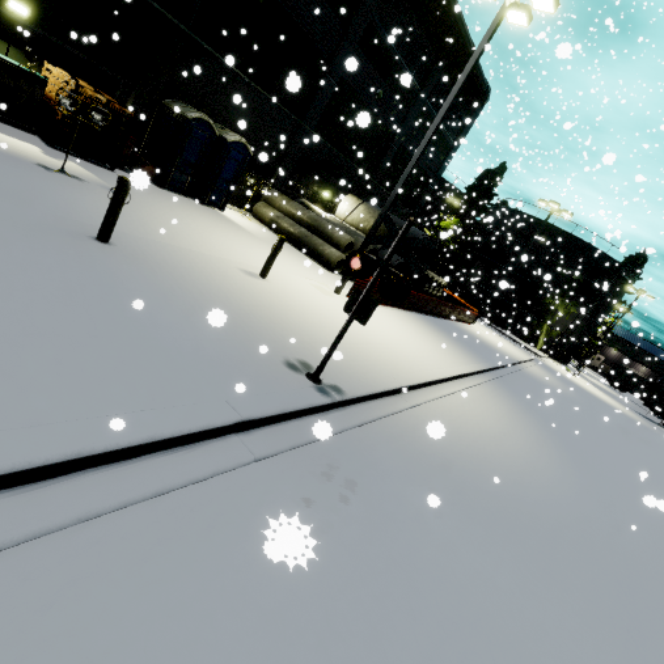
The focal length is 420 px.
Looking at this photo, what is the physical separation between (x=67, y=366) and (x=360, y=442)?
160 inches

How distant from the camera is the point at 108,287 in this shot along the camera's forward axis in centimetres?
573

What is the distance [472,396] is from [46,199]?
1179 cm

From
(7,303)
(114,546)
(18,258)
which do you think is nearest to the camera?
(114,546)

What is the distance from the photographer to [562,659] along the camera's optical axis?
451 centimetres

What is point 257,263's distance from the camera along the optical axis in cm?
1257

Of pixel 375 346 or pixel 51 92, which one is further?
pixel 51 92

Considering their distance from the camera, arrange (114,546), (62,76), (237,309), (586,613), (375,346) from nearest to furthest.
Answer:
(114,546) < (586,613) < (237,309) < (375,346) < (62,76)

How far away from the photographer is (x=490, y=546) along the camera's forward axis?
5.72 m

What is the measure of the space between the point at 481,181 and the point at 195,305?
52.6 metres

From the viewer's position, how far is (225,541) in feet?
11.5

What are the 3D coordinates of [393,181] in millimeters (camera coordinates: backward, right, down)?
(-29830, 4331, -10689)

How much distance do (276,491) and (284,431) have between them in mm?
1029

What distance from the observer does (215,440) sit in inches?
174

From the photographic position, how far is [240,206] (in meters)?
20.9

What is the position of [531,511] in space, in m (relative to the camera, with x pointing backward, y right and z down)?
(-7.51, 3.49, 3.15)

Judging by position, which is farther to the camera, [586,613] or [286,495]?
[586,613]

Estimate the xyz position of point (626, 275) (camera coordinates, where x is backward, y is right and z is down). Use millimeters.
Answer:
(-46931, 32165, -6176)

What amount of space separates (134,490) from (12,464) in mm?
905

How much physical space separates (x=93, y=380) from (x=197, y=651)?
2459mm

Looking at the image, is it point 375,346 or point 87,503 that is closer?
point 87,503

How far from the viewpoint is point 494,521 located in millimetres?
6397

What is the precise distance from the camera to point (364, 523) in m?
4.68
